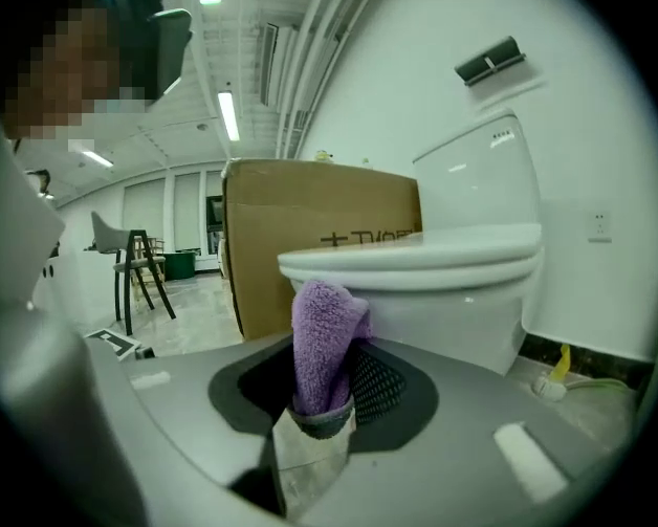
* **point column 213, row 157 vs the toilet at pixel column 453, row 289 nearer camera:** the toilet at pixel column 453, row 289
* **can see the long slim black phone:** false
